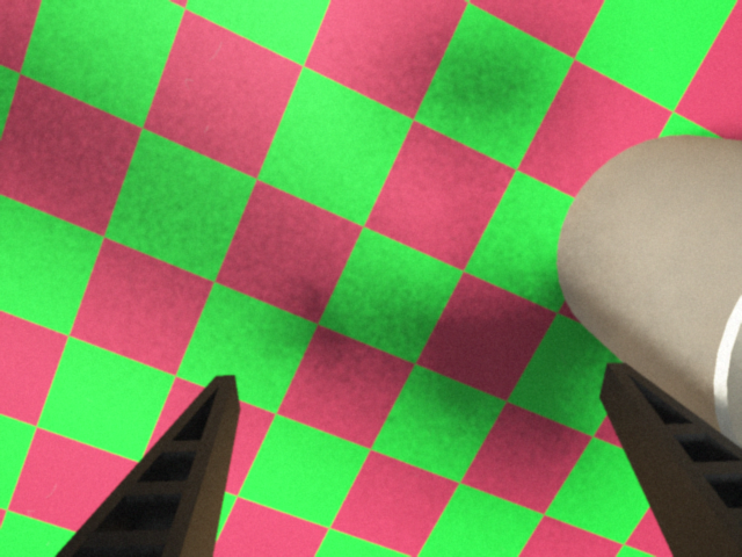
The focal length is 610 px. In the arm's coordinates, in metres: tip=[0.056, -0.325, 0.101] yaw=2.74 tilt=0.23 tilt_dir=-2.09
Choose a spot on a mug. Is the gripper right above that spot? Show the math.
Mug: at (664, 268)
Going straight down, the gripper lands at: (386, 269)
Error right in the image: about 0.071 m
Error up in the image: about 0.019 m
Image right, in the arm's axes = (cos(yaw), sin(yaw)) = (cos(2.74), sin(2.74)) = (-0.920, 0.391)
Image up, in the arm's axes = (-sin(yaw), cos(yaw)) = (-0.391, -0.920)
Move = error right * image right + error up * image up = 0.071 * (-0.920, 0.391) + 0.019 * (-0.391, -0.920) = (-0.073, 0.010) m
New position = tip + move = (0.056, -0.325) + (-0.073, 0.010) = (-0.017, -0.315) m
Distance to move = sqrt((-0.073)^2 + 0.010^2) = 0.074 m
Lined up (within 0.02 m)? 0.074 >= 0.02, so no
